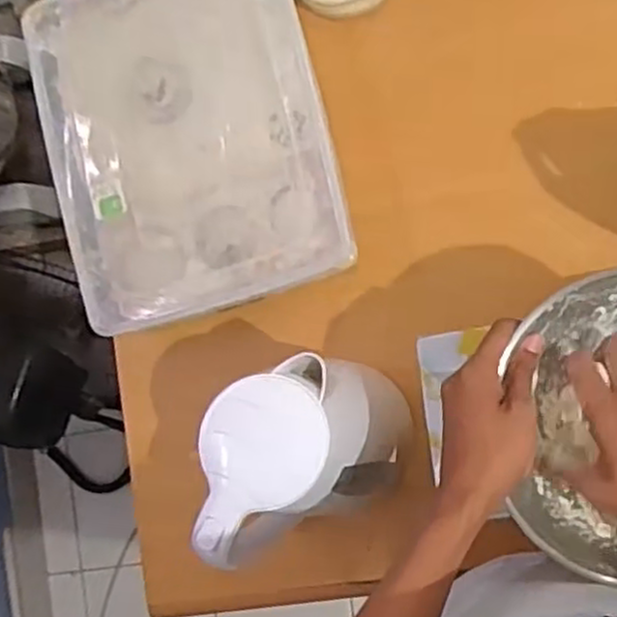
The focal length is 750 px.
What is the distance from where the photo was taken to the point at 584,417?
1.614 ft

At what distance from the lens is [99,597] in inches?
65.74

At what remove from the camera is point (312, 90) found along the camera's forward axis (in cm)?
76.1

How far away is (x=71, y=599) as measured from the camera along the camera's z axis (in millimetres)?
1652

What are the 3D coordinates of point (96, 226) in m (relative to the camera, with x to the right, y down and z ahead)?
(-0.202, -0.075, 0.805)

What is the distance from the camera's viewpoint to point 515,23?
782mm

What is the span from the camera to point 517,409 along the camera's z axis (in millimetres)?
486

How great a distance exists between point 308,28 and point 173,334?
0.336m

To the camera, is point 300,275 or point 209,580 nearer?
point 300,275

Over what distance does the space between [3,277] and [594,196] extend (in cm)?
120.6

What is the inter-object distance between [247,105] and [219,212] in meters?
0.112

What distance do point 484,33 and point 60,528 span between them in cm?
133.2

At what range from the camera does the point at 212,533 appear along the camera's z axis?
1.900ft

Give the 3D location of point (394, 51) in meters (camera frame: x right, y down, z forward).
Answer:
(0.093, -0.260, 0.805)

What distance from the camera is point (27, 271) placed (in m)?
1.612

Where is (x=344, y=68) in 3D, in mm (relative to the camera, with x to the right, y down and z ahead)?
(42, -241, 807)

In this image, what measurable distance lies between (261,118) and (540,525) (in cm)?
50.7

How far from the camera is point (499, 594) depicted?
0.498m

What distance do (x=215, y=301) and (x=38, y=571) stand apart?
1116 millimetres

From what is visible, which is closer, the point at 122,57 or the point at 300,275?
the point at 300,275
